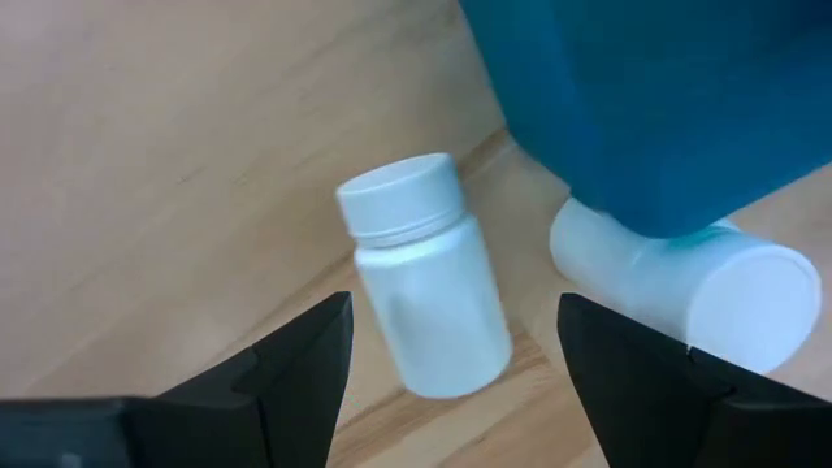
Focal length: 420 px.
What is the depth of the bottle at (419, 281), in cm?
12.0
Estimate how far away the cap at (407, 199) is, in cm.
11.6
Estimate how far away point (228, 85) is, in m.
0.13
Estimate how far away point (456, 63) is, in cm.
13.9
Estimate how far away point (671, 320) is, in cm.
10.0
